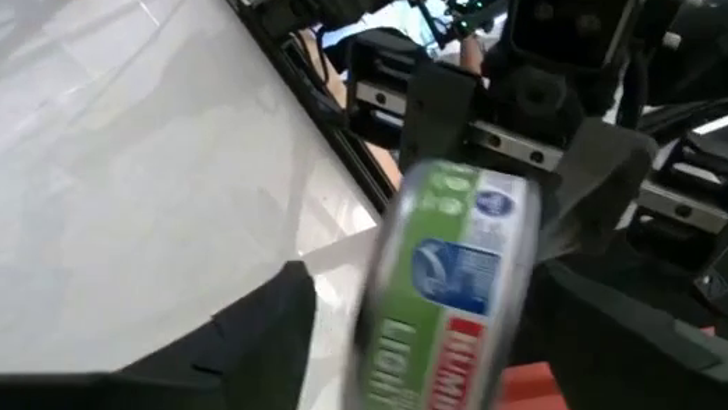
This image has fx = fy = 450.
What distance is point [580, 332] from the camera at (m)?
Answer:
I'd estimate 0.081 meters.
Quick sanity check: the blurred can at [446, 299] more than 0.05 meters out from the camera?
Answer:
Yes
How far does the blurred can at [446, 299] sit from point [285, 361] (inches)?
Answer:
It's about 1.3 inches.
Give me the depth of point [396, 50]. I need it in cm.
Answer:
The camera is 20.3 centimeters from point [396, 50].
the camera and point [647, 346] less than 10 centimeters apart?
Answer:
Yes
